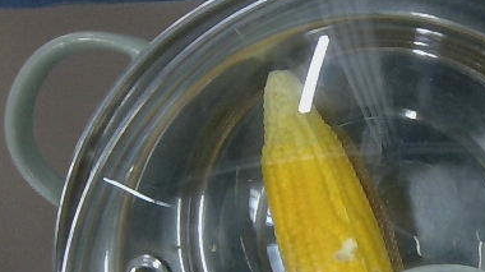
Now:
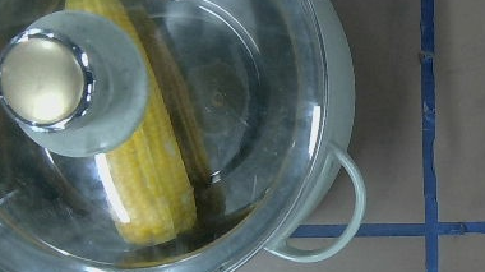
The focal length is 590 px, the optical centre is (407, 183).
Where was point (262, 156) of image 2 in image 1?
out of view
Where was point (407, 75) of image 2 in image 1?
out of view
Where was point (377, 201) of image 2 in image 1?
out of view
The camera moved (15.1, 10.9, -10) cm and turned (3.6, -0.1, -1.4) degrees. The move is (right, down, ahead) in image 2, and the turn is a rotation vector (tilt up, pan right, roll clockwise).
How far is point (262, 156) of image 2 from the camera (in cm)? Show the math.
In image 1: out of view, so can't triangulate
Depth by eye: about 38.4 cm
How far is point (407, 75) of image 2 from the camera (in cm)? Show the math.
In image 1: out of view, so can't triangulate
Depth by eye: about 44.6 cm
